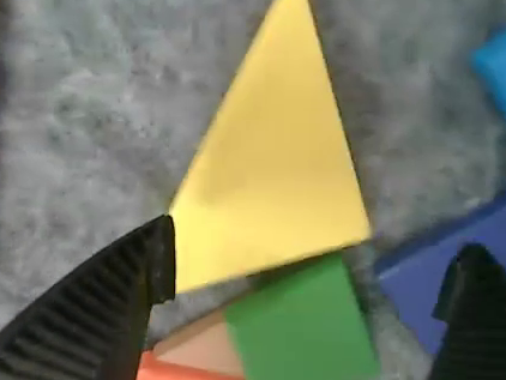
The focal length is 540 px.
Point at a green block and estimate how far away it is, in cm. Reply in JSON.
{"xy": [299, 332], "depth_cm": 14.6}
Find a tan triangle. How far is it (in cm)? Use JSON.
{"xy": [200, 347], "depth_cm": 15.5}
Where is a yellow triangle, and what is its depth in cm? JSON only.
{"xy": [267, 198], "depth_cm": 13.7}
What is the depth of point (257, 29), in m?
0.128
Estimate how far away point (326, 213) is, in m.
0.138
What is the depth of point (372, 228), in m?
0.148
